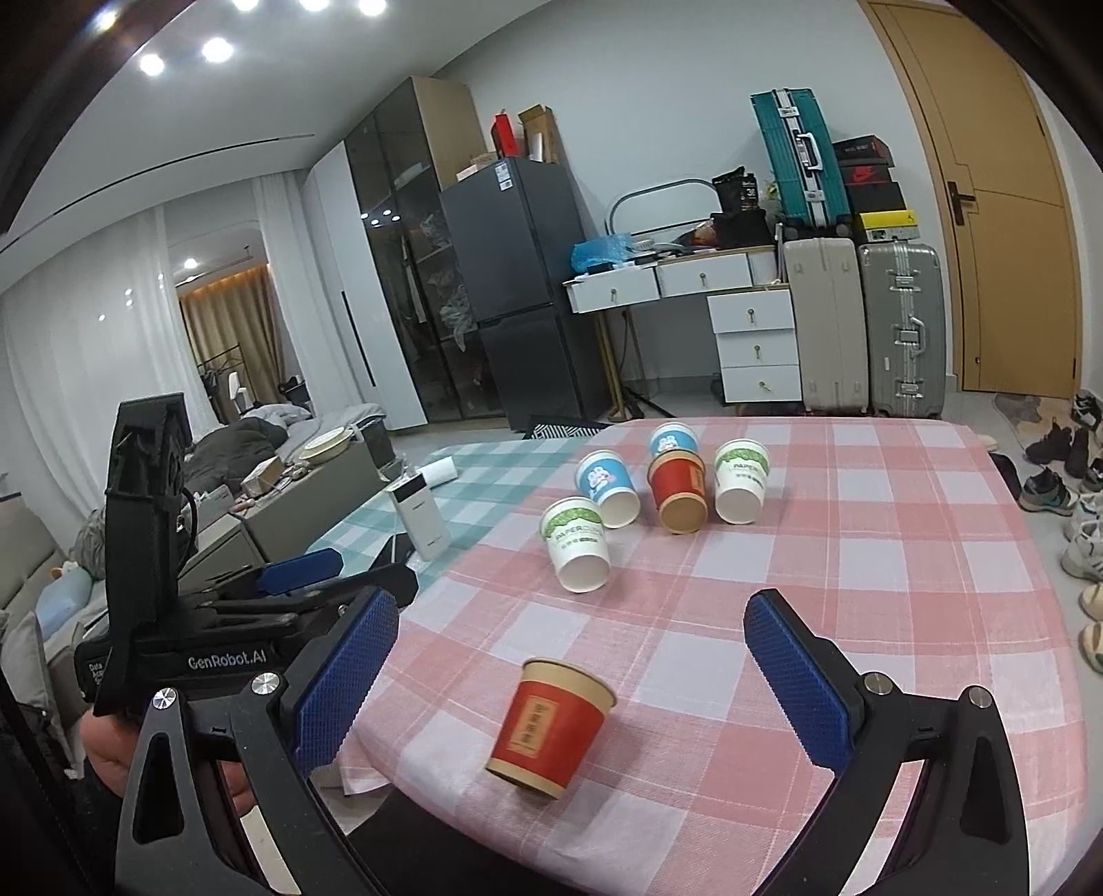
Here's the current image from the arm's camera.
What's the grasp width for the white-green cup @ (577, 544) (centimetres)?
6.0
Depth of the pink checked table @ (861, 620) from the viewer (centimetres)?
25.7
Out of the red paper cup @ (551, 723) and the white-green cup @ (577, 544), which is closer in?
red paper cup
